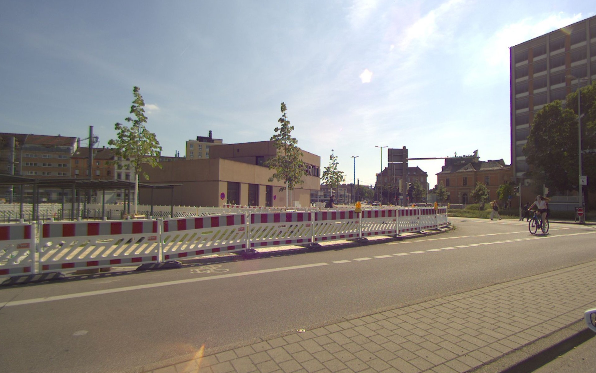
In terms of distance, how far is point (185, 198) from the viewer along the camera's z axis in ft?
83.2

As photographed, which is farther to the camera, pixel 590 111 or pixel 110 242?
pixel 590 111

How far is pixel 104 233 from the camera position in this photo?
656 cm

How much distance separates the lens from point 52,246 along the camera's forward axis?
990cm

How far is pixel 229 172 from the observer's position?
25423 mm

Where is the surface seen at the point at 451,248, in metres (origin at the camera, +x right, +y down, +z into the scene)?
(4.46, 1.73, 8.89)

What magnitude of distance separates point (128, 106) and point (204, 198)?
12818mm

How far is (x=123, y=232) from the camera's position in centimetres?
677

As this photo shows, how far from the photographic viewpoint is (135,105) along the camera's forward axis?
12.5 metres

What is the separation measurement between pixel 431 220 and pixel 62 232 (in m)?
14.2

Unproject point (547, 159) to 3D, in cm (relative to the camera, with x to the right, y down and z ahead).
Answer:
(3570, -372, 4373)

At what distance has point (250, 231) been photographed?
1598 cm

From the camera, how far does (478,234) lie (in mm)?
12650

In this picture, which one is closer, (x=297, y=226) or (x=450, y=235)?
(x=450, y=235)

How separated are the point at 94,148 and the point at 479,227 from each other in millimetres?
28088

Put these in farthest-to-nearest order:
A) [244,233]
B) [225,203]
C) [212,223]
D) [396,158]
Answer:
[396,158] → [225,203] → [244,233] → [212,223]

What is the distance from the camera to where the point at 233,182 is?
26.6 meters

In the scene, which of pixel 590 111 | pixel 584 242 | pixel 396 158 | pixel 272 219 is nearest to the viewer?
pixel 272 219

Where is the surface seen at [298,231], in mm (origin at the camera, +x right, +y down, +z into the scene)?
(24, 2015, 14487)

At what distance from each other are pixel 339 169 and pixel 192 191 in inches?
500

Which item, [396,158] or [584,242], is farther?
[396,158]

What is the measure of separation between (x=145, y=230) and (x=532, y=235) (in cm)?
1378

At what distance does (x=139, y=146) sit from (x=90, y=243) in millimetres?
3874
